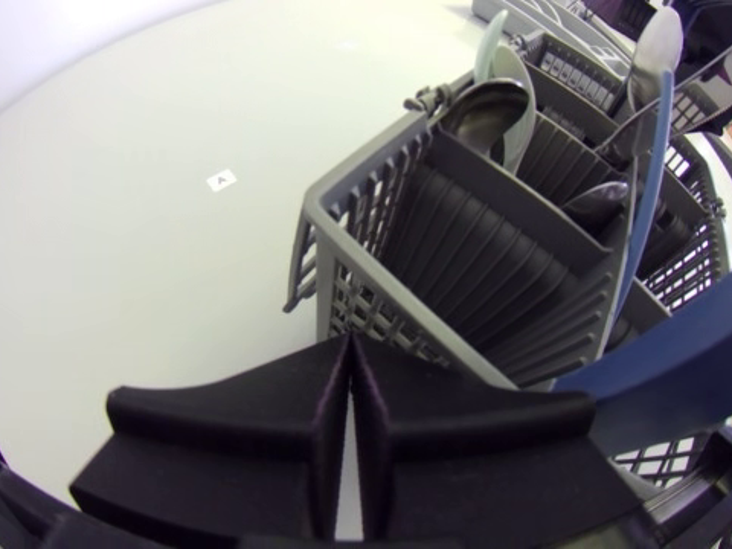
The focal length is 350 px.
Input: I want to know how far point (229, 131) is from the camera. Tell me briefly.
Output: Approximately 0.240 meters.
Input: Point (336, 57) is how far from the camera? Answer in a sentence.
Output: Its depth is about 0.314 meters.
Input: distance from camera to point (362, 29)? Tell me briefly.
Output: About 0.357 meters.
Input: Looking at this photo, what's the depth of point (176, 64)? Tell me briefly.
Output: Roughly 0.283 meters from the viewpoint.
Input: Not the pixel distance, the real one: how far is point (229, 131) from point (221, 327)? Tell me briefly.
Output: About 0.158 meters, straight-line.
